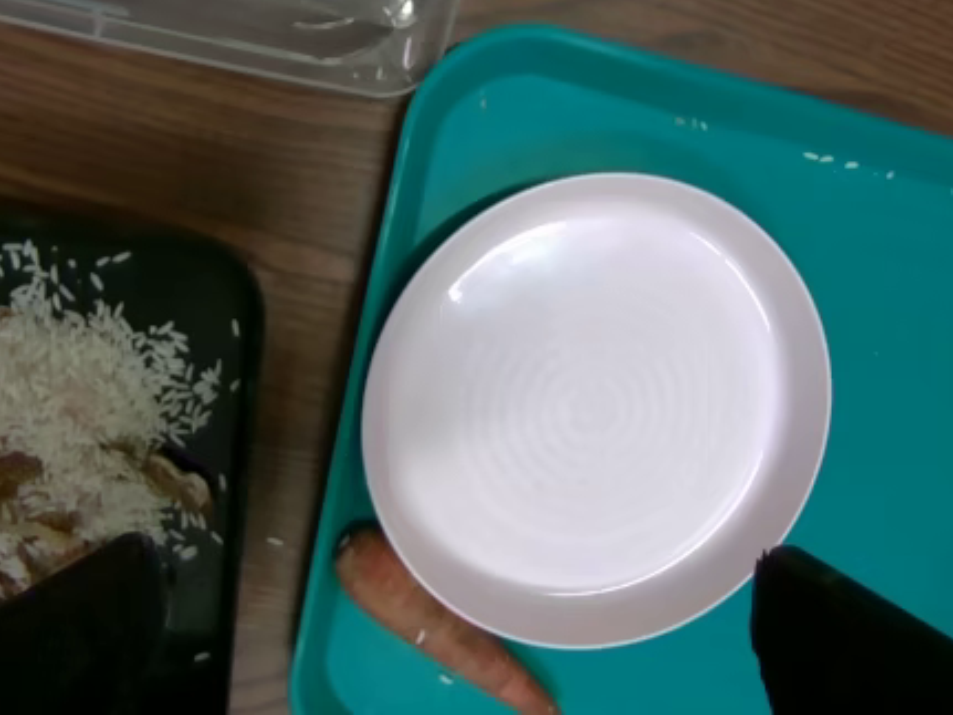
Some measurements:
Best lateral move for the gripper to line up with the white plate at (600, 390): right.
In this photo, the way the black tray at (182, 284) must go, left or right, to reach the carrot is right.
The white plate at (600, 390) is the target; the vertical direction the carrot needs to travel in the image is up.
Sliding the black tray at (182, 284) over to the carrot would move it in the image in this vertical direction: down.
